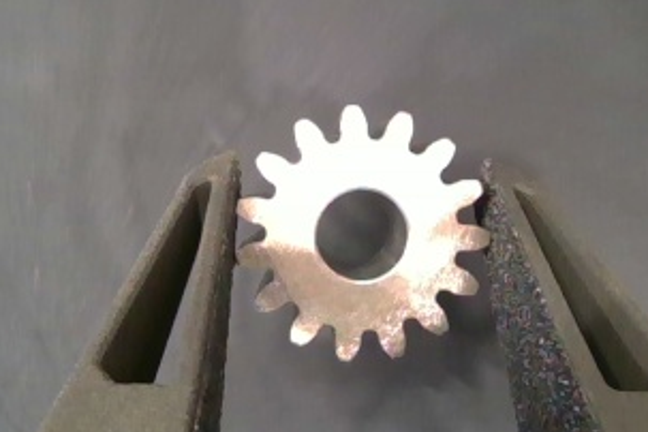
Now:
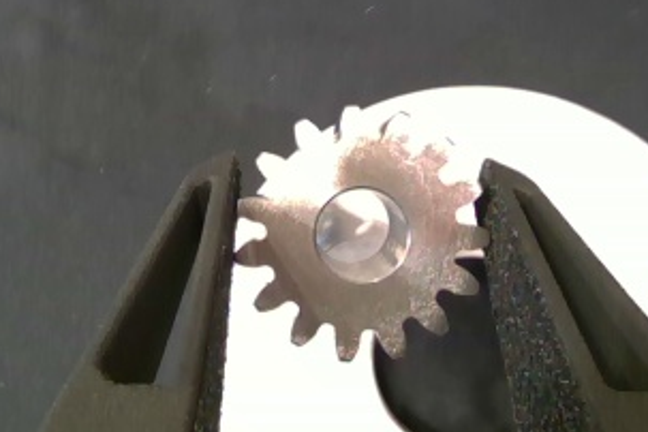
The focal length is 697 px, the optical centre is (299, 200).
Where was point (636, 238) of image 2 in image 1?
out of view
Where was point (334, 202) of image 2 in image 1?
moved
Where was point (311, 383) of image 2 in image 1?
out of view
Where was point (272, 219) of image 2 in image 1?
moved
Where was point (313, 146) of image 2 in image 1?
moved
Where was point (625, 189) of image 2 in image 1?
out of view
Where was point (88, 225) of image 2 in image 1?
[547, 64]
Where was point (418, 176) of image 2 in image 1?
moved
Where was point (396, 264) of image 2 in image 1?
moved
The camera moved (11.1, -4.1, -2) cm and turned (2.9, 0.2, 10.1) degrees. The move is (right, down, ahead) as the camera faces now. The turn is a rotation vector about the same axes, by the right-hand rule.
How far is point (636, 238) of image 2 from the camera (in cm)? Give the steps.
In image 1: out of view, so can't triangulate
Estimated depth ≈ 17.3 cm
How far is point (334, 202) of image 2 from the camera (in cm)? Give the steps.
In image 1: it moved, so can't triangulate
Estimated depth ≈ 11.7 cm
